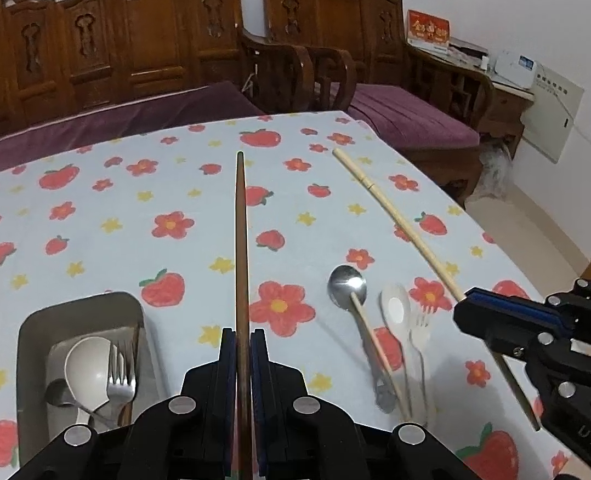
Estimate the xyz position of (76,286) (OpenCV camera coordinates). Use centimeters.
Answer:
(-24.7, 5.2, 32.2)

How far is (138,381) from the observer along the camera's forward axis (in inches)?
10.08

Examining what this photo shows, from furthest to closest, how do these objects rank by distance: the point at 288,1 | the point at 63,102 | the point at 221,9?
the point at 288,1, the point at 221,9, the point at 63,102

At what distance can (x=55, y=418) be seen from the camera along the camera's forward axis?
0.685 ft

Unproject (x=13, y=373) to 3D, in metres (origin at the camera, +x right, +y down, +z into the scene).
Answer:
(-0.274, 0.133, 0.227)

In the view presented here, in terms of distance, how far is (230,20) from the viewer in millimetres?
1089

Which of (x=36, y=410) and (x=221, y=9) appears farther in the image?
(x=221, y=9)

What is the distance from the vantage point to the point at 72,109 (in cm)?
97.8

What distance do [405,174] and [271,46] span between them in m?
0.59

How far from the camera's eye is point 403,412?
26.7cm

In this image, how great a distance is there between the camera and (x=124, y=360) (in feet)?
0.82

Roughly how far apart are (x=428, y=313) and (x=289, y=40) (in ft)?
4.15

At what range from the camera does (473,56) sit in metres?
1.45

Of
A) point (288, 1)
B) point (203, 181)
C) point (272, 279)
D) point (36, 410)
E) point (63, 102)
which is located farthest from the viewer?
point (288, 1)

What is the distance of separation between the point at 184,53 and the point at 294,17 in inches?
18.96

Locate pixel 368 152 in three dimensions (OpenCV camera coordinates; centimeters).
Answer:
(14.5, -16.9, 63.0)

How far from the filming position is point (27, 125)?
0.91m

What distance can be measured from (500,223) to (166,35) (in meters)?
1.68

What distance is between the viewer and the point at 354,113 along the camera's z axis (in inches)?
39.13

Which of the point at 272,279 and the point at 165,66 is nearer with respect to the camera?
the point at 272,279

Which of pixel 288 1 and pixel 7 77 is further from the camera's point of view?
pixel 288 1

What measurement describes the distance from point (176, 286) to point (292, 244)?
0.487 feet

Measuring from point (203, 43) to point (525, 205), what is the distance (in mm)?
1751
